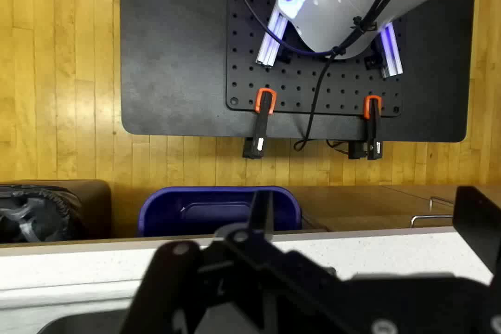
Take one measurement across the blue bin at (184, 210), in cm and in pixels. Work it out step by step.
Physical size: about 36.3 cm
Opposite edges: (140, 212), (298, 205)
Apparent size = sqrt((298 - 140)^2 + (212 - 205)^2) = 158 px
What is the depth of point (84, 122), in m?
1.120
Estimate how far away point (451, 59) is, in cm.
60.9
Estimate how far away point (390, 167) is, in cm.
141.9
